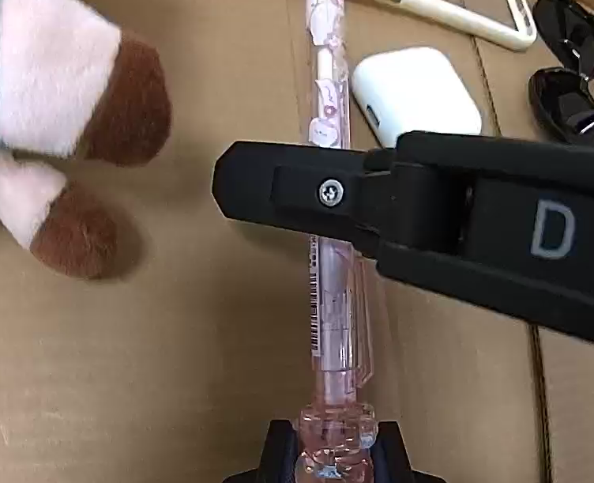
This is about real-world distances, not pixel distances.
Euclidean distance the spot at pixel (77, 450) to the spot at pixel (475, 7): 25.1 centimeters
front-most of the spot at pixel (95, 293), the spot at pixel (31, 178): the spot at pixel (31, 178)
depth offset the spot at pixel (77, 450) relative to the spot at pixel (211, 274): -2.6 centimeters
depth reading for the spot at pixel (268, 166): 10.3 centimeters
